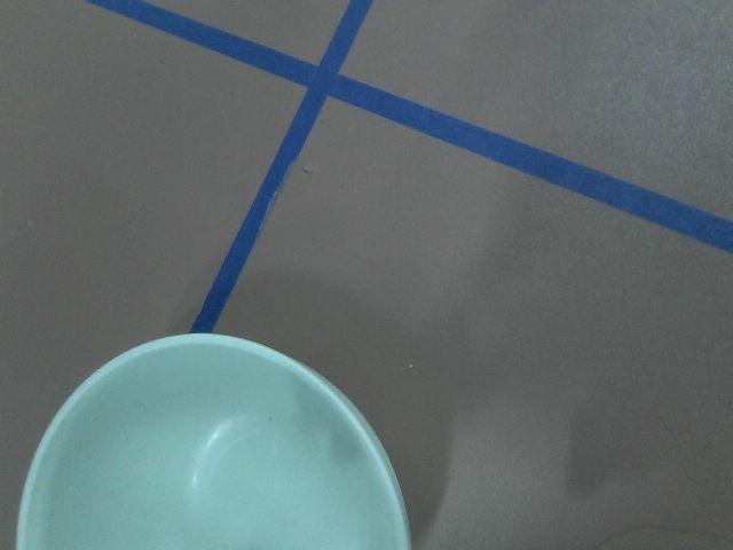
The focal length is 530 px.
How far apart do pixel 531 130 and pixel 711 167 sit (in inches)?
2.48

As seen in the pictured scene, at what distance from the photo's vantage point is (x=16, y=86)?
0.277 meters

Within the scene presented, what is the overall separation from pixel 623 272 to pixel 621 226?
0.017 metres

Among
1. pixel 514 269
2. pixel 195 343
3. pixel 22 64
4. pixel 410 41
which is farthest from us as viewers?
pixel 22 64

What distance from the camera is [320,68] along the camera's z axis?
0.230 metres

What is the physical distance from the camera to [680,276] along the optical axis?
18.4cm

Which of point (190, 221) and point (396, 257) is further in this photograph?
point (190, 221)

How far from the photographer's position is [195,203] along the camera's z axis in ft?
0.788

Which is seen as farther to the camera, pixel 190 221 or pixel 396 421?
pixel 190 221

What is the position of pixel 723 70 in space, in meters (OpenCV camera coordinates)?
(0.127, -0.072, 0.187)

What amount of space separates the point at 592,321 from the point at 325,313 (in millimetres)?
102

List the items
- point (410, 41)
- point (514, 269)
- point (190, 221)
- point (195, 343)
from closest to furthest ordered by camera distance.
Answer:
point (195, 343), point (514, 269), point (410, 41), point (190, 221)

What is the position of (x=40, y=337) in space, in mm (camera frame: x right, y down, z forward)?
(-158, 31, 256)

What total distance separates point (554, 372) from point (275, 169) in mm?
141

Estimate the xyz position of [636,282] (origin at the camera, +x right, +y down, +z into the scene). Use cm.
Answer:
(9.6, 0.3, 18.8)

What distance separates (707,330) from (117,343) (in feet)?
0.790

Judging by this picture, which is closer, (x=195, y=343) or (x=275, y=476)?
(x=195, y=343)

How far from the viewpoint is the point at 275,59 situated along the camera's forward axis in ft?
0.775

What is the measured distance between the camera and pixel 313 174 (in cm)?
22.6

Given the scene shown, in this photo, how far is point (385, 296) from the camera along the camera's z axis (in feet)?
0.695

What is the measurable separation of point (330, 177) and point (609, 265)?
11.5cm

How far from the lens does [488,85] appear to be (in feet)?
0.687

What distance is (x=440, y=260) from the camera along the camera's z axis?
8.16 inches
